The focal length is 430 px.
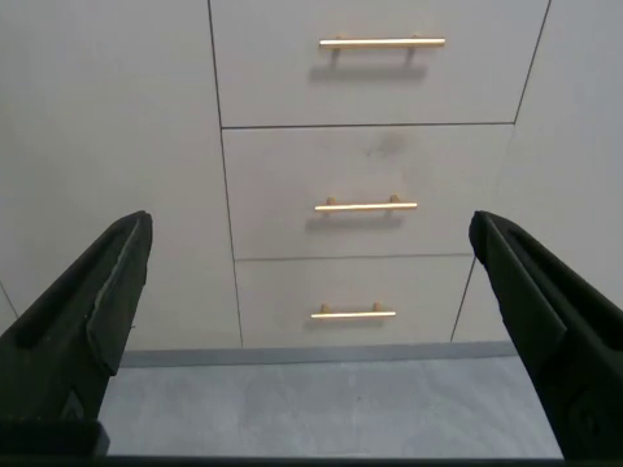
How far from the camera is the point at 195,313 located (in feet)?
2.701

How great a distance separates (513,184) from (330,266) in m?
0.341

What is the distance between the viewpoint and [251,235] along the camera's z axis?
727 mm

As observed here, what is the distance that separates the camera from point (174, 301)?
80.0 centimetres

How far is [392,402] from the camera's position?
837mm

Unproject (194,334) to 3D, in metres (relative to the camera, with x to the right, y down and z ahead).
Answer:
(-0.244, 0.208, 0.862)

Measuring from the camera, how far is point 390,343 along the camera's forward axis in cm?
93.7

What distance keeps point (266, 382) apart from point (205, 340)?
0.154m

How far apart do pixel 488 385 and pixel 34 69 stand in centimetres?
96.1

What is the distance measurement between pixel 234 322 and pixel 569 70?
0.704m

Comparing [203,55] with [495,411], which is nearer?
[203,55]

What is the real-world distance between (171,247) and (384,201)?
1.223ft

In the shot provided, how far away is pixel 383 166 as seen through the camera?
0.681 metres

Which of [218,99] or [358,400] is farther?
[358,400]

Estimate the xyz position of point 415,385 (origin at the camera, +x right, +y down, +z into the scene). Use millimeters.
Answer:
(208, 307, 867)

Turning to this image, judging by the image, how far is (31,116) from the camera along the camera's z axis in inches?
22.43

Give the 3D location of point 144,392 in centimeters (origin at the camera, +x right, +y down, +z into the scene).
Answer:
(-33.5, 32.0, 82.7)

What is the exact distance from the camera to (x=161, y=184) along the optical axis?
65.1cm

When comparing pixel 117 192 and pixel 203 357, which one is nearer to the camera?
pixel 117 192

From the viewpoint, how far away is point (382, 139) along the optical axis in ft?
2.142

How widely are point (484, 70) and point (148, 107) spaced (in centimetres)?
47.5
